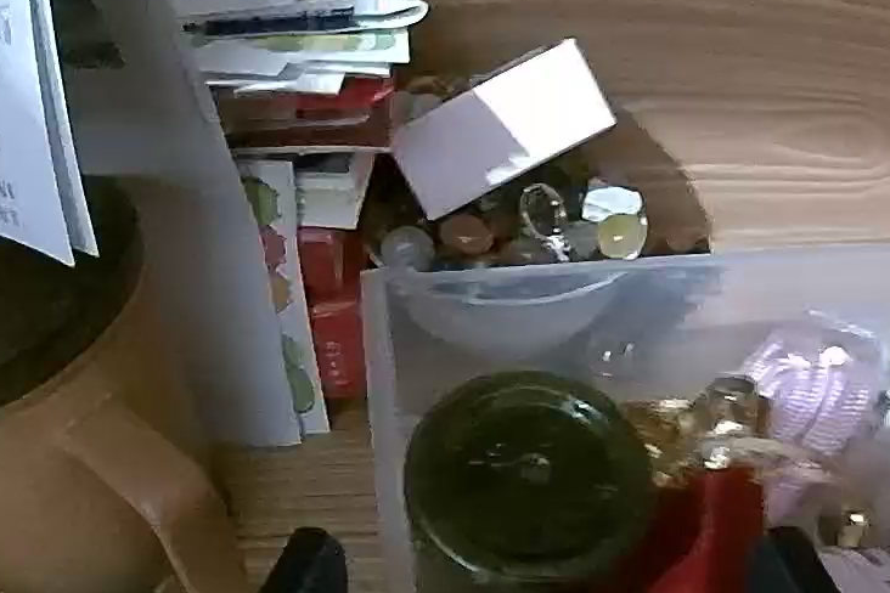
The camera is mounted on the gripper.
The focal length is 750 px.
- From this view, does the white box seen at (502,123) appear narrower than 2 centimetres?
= No
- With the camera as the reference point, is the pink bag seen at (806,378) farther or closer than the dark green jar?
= farther
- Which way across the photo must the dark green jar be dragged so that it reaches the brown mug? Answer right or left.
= left
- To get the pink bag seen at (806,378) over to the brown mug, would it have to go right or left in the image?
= left
